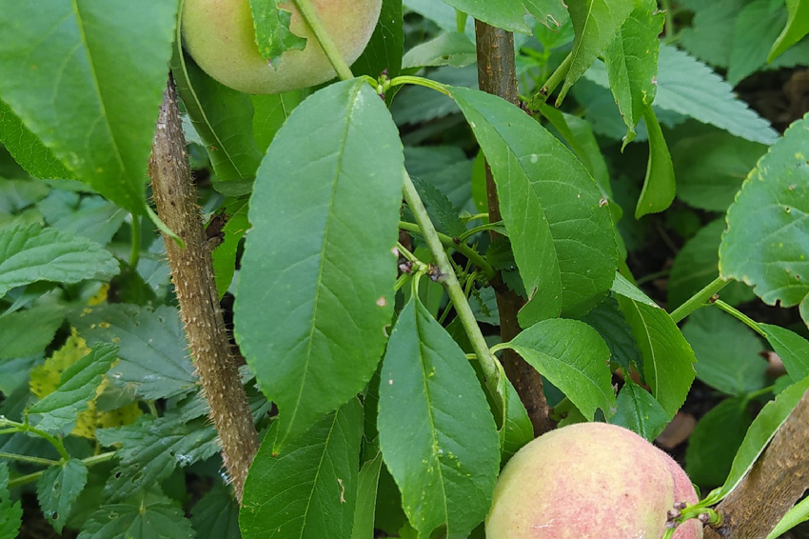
> Camera distance of the brown woody branch located at (x=216, y=377)?
33.3 centimetres.
> Judging by the image, how wide do you think the thin green stem located at (x=457, y=293) is?
0.4 centimetres.
> What distance separates the thin green stem located at (x=457, y=293) from the camera?
28.6 centimetres.
